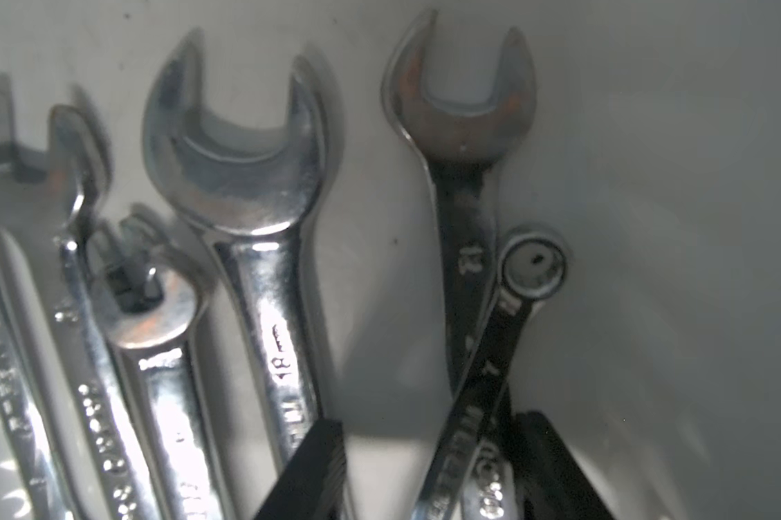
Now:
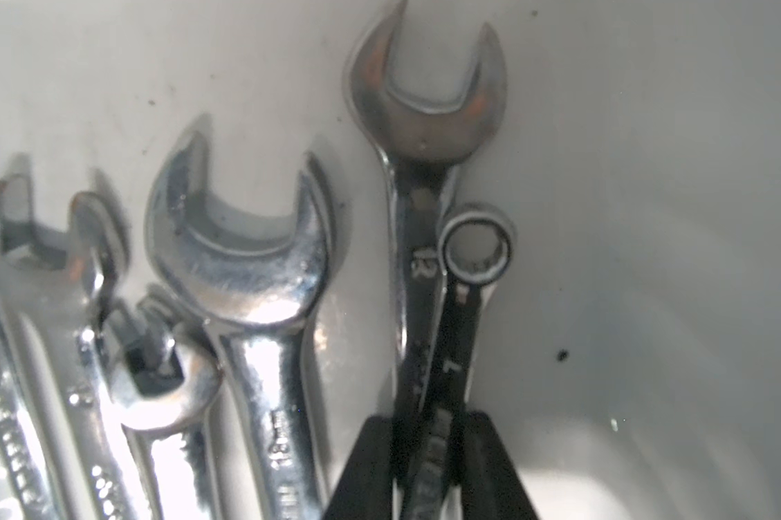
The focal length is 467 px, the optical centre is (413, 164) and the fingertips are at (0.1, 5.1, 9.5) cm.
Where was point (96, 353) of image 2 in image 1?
[80, 270]
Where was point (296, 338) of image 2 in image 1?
[293, 247]
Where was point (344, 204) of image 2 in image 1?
[337, 113]
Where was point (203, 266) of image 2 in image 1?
[197, 173]
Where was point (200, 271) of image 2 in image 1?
[194, 178]
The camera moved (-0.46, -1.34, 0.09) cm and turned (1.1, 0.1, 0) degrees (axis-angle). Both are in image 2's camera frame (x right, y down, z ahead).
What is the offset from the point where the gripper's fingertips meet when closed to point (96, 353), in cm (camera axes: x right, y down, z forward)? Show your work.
Match in image 1: (80, 270)
Lens distortion: small
Without the rotation = (80, 270) rotated by (-1.1, -0.1, 0) degrees = (77, 280)
Parallax in y = 280 - 353 = -73 px
Pixels from centre = 280 - 164 = 116 px
Depth = (focal length · move down - pixels from centre · move ahead) / parallax = (467 · (-1.34) - 116 · 0.09) / (-73) = (-625.78 - 10.44) / (-73) = -636.22 / (-73) = 8.7 cm
Right of the camera ≈ -5.9 cm
Down from the camera ≈ 3.3 cm
From the fingertips = (right, down, depth) - fingertips = (-5.9, 3.3, 8.7) - (0.1, 5.1, 9.5) = (-6.0, -1.8, -0.8) cm
Between the fingers? no
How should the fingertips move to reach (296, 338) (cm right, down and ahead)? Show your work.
Match in image 1: (293, 247)
Lens distortion: small, but non-square pixels can throw off triangulation
Depth ≈ 9.2 cm
Right of the camera ≈ -2.3 cm
Down from the camera ≈ 3.2 cm
From the fingertips = (right, down, depth) - fingertips = (-2.3, 3.2, 9.2) - (0.1, 5.1, 9.5) = (-2.4, -1.9, -0.3) cm
Between the fingers? maybe
